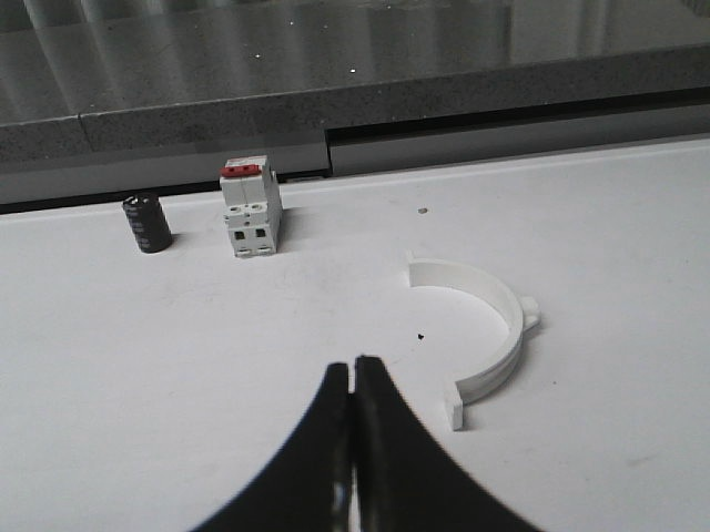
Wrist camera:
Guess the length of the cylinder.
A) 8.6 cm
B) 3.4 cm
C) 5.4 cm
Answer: C)
